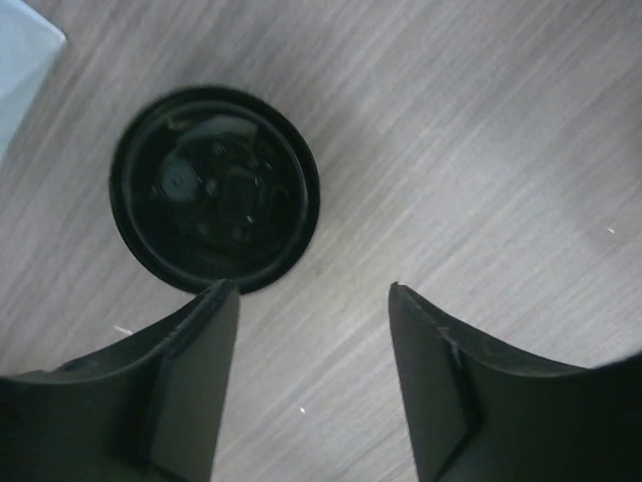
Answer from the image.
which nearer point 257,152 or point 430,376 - Point 430,376
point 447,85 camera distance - 181mm
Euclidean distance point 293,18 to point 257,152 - 60mm
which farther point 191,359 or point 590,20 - Point 590,20
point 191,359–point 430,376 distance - 58mm
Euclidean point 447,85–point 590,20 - 65mm
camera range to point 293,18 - 172mm
